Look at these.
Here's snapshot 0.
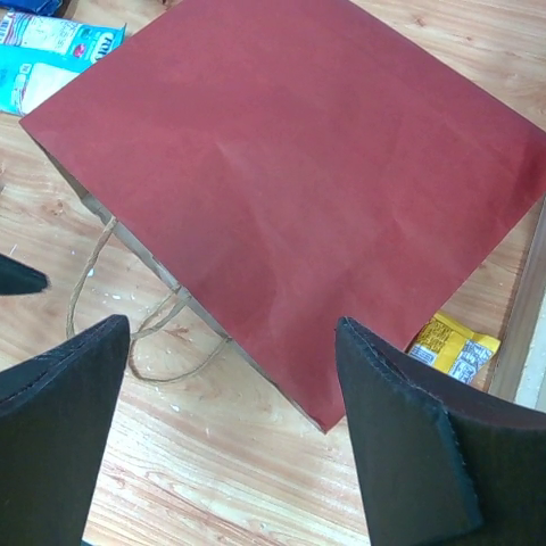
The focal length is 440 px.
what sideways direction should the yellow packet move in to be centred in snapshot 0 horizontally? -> Left
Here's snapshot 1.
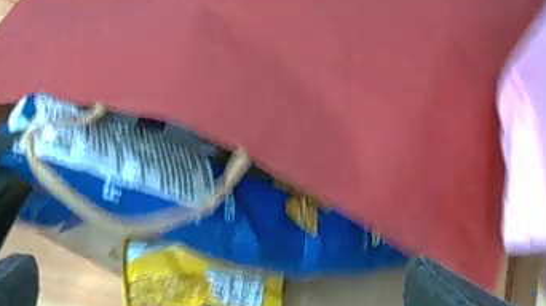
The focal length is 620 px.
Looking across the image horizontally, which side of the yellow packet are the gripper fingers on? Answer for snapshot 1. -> Right
